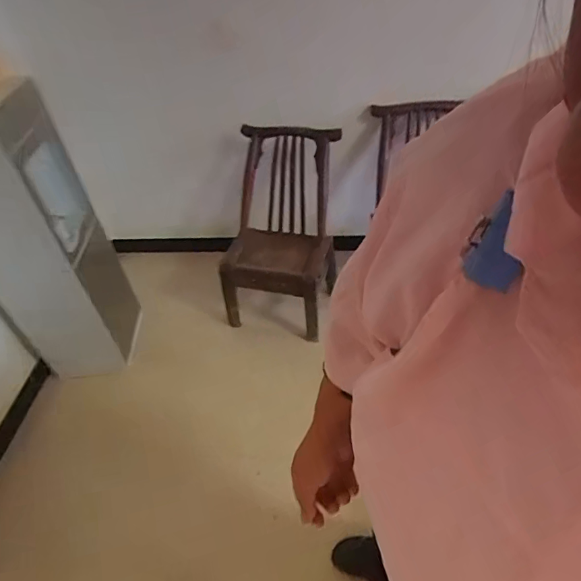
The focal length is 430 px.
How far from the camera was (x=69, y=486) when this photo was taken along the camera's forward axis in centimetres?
121.3

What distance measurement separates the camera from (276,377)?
167.5 centimetres

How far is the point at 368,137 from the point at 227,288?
789mm

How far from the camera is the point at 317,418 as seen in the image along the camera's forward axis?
1.659 ft

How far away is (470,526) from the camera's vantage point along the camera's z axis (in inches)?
8.88

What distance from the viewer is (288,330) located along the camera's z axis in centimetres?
186.3

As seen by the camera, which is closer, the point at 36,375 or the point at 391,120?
the point at 391,120

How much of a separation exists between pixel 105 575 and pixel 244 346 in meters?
0.885

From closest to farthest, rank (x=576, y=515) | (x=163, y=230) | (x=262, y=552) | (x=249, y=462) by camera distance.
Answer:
(x=576, y=515)
(x=262, y=552)
(x=249, y=462)
(x=163, y=230)

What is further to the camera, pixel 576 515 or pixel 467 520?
pixel 467 520

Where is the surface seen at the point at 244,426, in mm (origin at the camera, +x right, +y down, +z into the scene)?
(-165, 485, 1553)

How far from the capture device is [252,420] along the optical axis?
5.174 feet

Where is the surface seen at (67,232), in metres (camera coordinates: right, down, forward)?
(-0.761, -0.199, 1.482)

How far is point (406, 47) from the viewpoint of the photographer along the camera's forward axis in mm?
1372

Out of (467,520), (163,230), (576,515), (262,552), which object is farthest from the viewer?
(163,230)

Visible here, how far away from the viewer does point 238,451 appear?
147.9 centimetres

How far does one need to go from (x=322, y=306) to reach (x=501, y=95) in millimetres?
1449

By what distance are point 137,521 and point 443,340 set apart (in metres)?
1.319

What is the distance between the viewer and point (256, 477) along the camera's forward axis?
1.379 meters

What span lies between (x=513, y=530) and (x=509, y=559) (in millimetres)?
15

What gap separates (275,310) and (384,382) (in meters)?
1.670

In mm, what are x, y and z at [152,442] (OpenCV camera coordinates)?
(-443, 488, 1397)

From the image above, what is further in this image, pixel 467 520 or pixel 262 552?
pixel 262 552
